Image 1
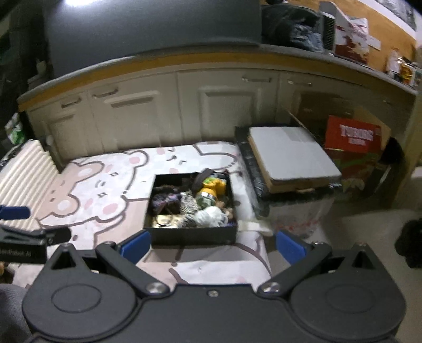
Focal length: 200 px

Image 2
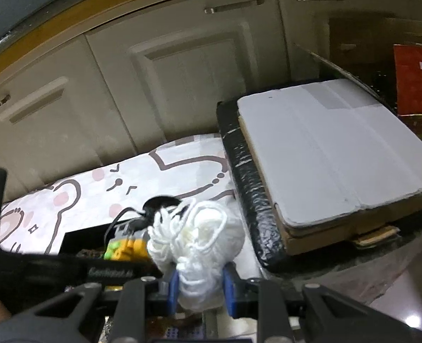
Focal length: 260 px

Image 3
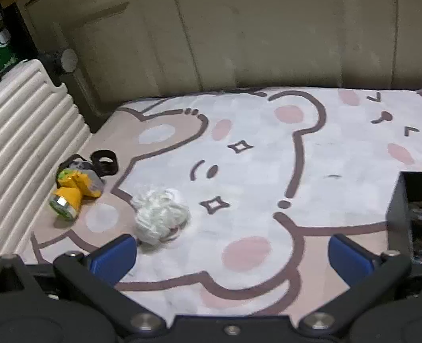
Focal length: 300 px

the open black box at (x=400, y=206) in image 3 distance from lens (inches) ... 9
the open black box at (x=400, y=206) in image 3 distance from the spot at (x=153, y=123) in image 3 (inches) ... 16
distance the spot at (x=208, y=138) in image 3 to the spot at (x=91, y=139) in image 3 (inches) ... 10
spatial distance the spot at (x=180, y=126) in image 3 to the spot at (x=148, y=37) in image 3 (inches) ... 7
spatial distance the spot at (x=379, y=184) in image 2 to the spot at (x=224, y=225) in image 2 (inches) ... 6
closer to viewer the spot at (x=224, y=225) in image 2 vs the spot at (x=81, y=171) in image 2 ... spot at (x=224, y=225) in image 2
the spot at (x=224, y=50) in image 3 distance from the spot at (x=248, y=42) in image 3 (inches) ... 2
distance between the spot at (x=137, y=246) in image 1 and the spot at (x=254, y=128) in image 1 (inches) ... 22
